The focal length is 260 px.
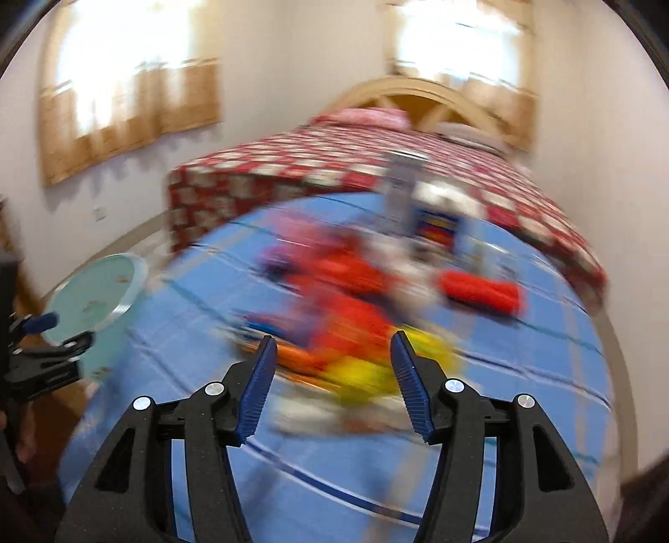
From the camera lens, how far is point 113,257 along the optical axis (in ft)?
1.117

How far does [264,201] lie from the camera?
773 millimetres

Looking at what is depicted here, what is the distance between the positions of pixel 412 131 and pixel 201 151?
74.81 inches

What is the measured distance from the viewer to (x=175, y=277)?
275 millimetres

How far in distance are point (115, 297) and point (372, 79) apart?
261.7 centimetres

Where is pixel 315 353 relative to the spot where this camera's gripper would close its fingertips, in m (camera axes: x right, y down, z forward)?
(-0.013, 0.024, 0.062)

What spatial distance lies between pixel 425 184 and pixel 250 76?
8.330ft

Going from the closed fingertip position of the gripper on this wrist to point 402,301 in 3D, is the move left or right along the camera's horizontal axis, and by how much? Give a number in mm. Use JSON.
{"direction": "right", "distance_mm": 62}

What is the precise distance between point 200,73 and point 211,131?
22.31 inches

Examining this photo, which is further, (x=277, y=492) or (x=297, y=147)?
(x=297, y=147)

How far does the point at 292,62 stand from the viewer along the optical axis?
2.102 metres

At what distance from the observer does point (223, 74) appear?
1.618 m

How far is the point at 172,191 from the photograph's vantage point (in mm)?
970

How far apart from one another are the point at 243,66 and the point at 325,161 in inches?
79.16

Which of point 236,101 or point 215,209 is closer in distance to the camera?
point 215,209

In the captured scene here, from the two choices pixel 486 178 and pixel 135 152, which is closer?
pixel 486 178

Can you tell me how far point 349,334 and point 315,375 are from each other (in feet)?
0.135

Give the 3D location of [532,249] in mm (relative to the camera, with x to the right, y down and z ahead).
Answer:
(356, -44, 352)

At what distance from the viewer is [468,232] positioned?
39.1 centimetres

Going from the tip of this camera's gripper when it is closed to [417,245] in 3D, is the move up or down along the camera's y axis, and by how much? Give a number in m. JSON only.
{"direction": "up", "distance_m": 0.070}

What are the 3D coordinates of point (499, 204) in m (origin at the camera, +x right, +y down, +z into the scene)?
(0.440, -0.183, 0.550)

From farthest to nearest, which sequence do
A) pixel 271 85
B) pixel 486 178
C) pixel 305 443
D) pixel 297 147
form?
pixel 271 85, pixel 297 147, pixel 486 178, pixel 305 443

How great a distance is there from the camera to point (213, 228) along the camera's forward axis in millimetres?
968

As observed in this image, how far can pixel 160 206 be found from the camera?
165.3 centimetres

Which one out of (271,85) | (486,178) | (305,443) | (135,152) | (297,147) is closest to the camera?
(305,443)

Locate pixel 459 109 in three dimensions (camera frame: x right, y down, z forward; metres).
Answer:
(1.170, -1.494, 1.777)

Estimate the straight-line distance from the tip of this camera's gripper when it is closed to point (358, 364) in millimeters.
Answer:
54
